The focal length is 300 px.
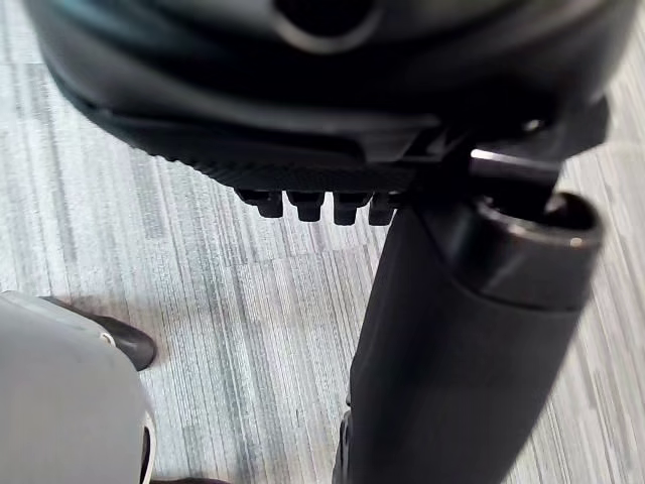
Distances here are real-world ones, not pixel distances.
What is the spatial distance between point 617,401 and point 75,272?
1.38 meters

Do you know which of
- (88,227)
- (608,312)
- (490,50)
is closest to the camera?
(490,50)

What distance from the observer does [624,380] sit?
91.3 cm

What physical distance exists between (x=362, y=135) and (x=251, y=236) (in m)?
0.53

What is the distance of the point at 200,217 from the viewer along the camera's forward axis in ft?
1.71

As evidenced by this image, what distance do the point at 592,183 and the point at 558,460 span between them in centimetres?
84.1

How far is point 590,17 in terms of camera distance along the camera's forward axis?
3.7cm

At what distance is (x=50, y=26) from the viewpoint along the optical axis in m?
0.04

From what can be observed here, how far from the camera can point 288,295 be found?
1.852 feet

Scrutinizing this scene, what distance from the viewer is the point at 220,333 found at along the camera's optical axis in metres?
0.52

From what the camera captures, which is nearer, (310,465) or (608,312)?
(310,465)

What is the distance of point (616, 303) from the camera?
946 mm

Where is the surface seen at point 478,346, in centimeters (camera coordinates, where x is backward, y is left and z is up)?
(-4.8, -2.3, -1.4)

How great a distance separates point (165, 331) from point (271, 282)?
0.608ft

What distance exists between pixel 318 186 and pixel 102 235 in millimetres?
541

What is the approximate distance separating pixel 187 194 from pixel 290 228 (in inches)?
7.35

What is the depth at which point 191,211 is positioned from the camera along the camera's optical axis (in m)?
0.52

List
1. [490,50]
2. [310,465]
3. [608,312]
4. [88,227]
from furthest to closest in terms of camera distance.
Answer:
[608,312], [310,465], [88,227], [490,50]

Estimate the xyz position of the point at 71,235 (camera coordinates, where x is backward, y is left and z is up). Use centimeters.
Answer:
(-45.3, 39.9, 3.6)

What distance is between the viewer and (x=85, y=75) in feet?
0.16

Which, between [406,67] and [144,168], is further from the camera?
[144,168]

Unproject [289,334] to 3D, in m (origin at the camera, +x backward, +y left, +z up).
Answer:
(-0.558, 0.084, -0.140)
